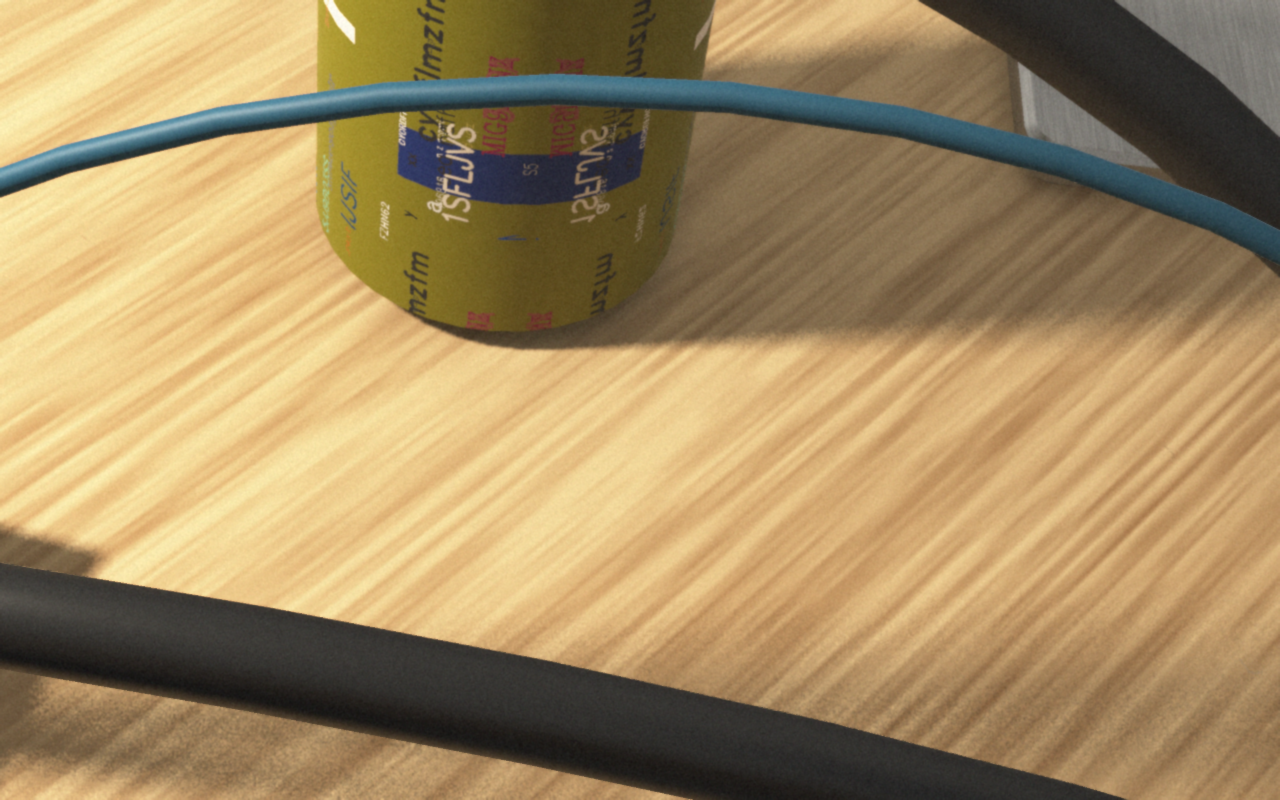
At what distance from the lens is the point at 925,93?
20.86 inches

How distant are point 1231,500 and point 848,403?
3.12 inches

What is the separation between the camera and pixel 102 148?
0.279m

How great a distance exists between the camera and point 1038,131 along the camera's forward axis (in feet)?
1.667

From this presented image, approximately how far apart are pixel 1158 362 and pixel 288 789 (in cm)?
20.6

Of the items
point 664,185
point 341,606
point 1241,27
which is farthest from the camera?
point 1241,27

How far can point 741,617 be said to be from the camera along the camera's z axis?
0.428 metres

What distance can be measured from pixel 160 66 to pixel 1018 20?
26.6 centimetres

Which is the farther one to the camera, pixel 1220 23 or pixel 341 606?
pixel 1220 23

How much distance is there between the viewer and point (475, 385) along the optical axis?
0.457m

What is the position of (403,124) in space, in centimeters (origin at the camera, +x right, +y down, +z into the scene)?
(-4.4, -5.1, 42.3)

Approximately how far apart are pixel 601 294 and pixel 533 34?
0.075 meters

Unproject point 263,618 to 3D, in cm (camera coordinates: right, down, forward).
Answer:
(-3.2, 1.8, 19.3)

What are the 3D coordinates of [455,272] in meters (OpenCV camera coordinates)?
(-0.036, -0.025, 0.447)

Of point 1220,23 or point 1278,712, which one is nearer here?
point 1278,712

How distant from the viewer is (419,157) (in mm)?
428

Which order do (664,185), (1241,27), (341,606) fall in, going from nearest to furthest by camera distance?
(341,606), (664,185), (1241,27)

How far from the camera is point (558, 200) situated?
43.3 centimetres

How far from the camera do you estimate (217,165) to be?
48.9cm

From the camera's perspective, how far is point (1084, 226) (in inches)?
19.96

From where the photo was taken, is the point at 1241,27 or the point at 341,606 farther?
the point at 1241,27

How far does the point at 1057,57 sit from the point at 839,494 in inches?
6.65
